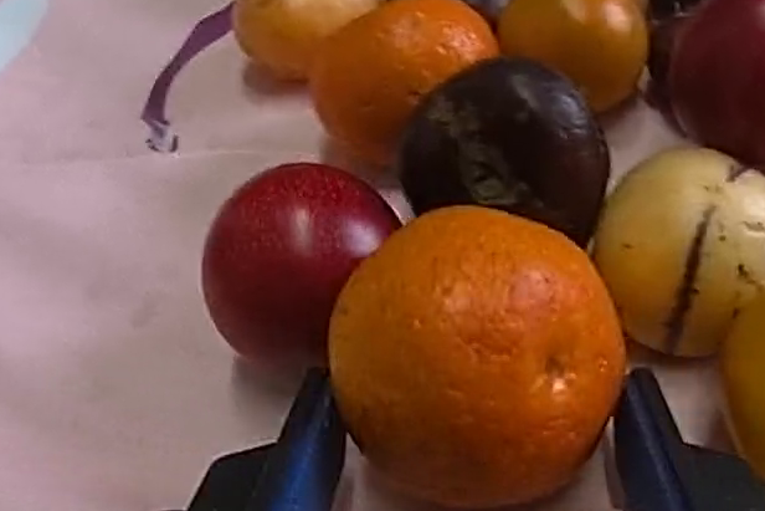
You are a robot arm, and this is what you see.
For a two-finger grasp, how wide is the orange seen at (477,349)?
About 43 millimetres
